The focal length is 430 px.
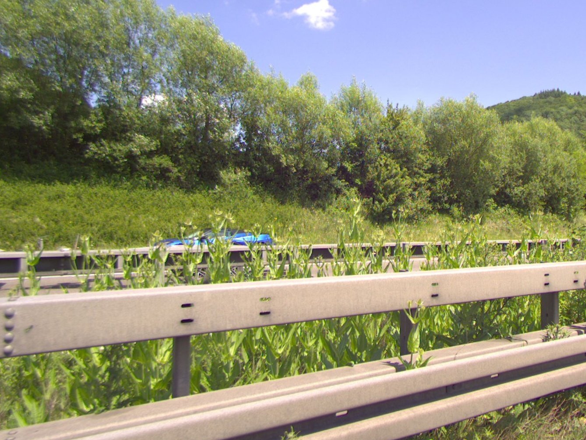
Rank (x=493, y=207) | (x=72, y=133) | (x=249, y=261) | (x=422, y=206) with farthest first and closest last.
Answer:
1. (x=493, y=207)
2. (x=422, y=206)
3. (x=72, y=133)
4. (x=249, y=261)

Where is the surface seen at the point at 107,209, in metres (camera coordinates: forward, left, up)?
(21.94, 8.78, 0.52)

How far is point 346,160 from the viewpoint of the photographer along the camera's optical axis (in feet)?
98.3

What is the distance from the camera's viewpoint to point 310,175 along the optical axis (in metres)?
30.2

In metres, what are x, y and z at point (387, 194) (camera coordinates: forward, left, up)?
(27.53, -6.21, 1.56)

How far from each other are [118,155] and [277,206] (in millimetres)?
9115

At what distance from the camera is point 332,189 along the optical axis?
30.0 metres

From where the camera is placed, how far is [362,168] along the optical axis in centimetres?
3186

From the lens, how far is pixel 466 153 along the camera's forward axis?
33.2 m

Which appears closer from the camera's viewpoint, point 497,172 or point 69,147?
point 69,147

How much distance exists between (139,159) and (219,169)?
166 inches

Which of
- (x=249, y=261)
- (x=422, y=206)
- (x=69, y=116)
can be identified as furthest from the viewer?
(x=422, y=206)

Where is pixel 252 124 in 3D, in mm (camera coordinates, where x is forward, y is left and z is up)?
(29574, 2673, 6223)

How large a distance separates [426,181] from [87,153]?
2171 cm

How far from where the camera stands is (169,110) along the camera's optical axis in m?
24.2

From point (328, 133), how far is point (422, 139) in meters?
8.83

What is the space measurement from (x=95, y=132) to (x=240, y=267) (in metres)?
23.7

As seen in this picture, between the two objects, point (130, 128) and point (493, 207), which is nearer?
point (130, 128)

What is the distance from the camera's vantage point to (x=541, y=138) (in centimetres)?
3777

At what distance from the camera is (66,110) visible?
24.3 meters

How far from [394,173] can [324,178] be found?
489cm

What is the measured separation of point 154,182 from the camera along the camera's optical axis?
24.8 metres
